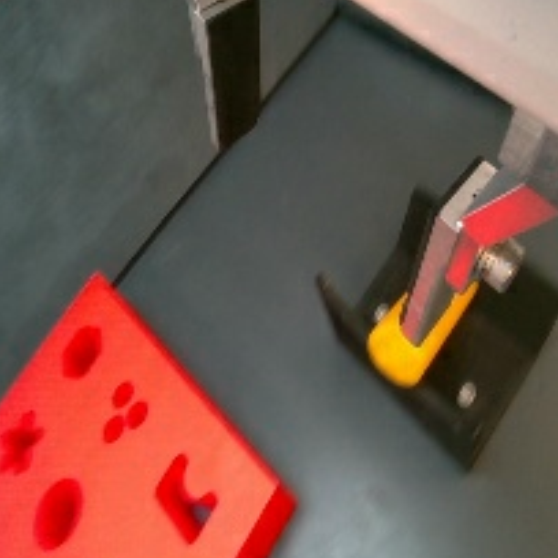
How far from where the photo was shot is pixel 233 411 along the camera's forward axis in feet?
1.146

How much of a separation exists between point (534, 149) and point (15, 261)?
445mm

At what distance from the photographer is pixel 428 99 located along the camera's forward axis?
407 mm

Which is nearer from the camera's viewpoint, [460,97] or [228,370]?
[228,370]

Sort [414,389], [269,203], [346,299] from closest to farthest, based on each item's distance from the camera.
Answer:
[414,389] < [346,299] < [269,203]

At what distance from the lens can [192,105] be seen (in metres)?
0.447

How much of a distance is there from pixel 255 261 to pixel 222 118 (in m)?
0.243

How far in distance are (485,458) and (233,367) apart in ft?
0.653

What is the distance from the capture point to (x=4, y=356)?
1.361ft

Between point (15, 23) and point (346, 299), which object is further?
point (15, 23)

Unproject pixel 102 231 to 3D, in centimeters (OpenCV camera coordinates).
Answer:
(-17.6, -3.6, 43.2)

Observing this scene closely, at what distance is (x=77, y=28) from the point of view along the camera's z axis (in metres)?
0.413

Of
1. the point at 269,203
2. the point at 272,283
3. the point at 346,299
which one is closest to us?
the point at 346,299

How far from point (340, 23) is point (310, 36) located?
3.8 cm

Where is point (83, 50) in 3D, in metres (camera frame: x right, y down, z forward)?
(-0.187, -0.164, 0.416)

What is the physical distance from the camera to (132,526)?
0.285m

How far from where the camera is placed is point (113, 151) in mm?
429

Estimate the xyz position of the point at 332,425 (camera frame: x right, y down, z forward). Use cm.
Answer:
(4.0, 8.3, 32.0)

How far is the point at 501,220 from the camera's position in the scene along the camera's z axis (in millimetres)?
95

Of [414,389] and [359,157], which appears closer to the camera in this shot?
[414,389]

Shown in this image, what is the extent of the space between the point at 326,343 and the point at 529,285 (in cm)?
14.9

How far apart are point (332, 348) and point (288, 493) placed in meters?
0.095

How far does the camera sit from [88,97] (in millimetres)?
420
